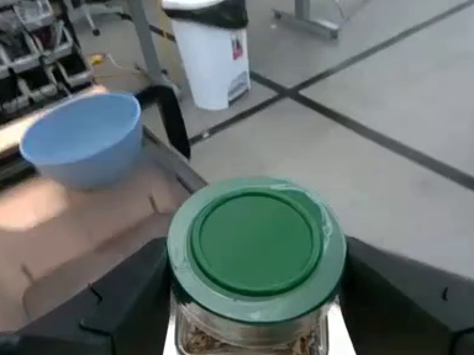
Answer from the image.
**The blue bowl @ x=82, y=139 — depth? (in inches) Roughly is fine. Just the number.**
21

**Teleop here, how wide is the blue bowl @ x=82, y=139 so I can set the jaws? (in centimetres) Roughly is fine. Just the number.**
14

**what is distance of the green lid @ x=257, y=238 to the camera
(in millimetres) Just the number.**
96

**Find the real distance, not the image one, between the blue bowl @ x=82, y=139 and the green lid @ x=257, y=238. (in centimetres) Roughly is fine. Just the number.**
47

